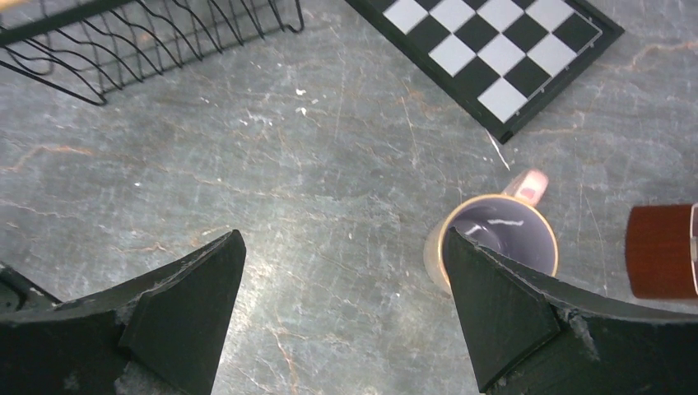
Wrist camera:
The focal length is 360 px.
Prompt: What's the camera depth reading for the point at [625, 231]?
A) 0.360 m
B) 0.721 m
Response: A

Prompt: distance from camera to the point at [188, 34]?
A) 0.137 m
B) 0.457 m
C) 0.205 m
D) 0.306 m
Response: B

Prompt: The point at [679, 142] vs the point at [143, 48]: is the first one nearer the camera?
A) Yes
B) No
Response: A

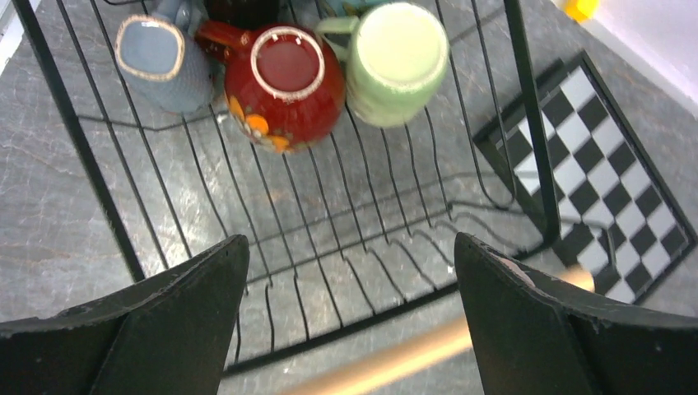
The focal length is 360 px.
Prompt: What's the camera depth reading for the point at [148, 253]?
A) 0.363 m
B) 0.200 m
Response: A

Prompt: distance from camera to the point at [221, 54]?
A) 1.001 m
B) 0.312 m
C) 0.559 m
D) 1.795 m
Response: B

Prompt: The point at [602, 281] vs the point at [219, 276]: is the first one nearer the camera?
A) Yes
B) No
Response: B

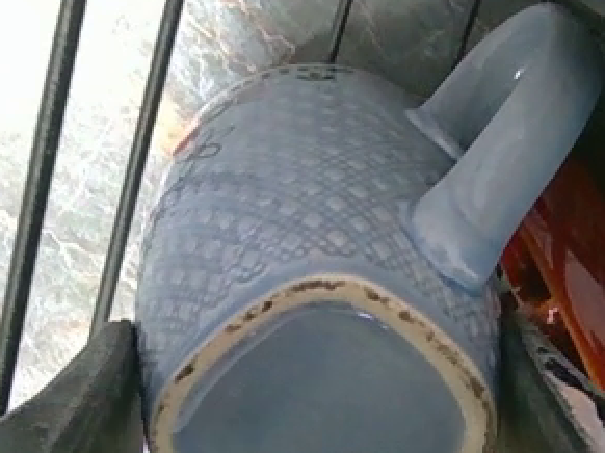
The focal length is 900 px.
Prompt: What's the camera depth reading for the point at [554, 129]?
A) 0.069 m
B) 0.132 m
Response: B

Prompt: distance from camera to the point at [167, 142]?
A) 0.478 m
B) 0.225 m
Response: B

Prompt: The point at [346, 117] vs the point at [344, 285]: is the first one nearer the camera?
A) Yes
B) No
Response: B

